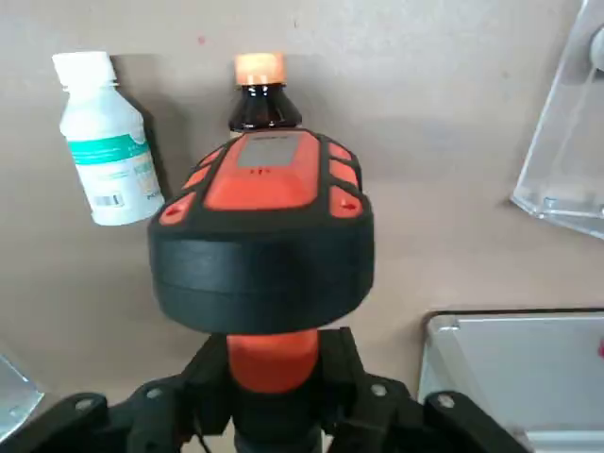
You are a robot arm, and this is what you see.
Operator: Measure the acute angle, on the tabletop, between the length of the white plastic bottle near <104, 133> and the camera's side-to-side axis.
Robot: 84°
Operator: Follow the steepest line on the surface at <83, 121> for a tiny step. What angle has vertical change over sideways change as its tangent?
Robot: 24°
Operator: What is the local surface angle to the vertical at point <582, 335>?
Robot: 1°
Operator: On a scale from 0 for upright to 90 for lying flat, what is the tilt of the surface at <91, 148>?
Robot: 86°
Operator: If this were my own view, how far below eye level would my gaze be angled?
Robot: 65°
